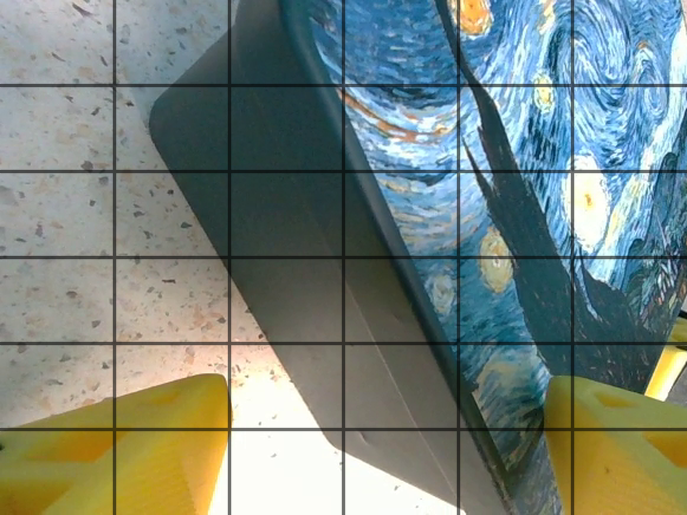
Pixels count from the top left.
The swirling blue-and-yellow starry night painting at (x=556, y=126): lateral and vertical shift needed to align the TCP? 38 millimetres right, 47 millimetres up
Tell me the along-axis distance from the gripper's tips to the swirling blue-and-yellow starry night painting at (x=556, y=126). 35 millimetres
